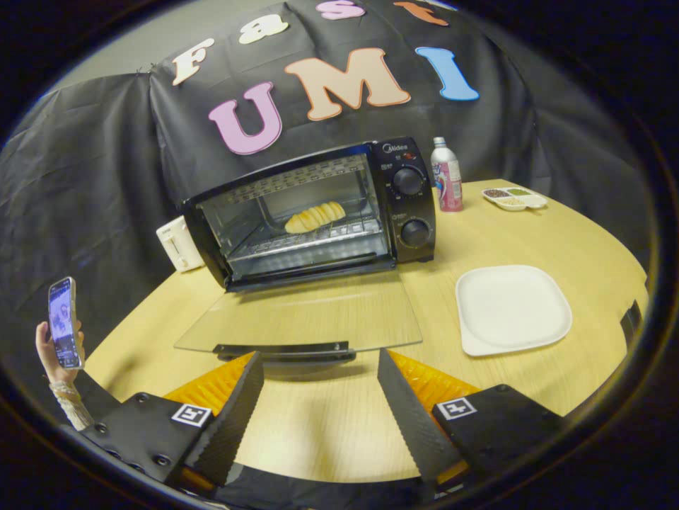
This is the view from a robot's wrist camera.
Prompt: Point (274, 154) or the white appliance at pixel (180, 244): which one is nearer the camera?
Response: the white appliance at pixel (180, 244)

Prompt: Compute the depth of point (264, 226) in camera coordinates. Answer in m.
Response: around 0.486 meters

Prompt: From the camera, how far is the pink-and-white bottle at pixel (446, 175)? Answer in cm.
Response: around 45.5 centimeters

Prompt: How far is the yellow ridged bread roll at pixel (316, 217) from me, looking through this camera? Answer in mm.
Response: around 368 millimeters

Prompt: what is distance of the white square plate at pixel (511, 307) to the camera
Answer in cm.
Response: around 20.2 centimeters

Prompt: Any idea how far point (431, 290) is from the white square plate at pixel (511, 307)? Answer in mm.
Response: around 111 millimeters

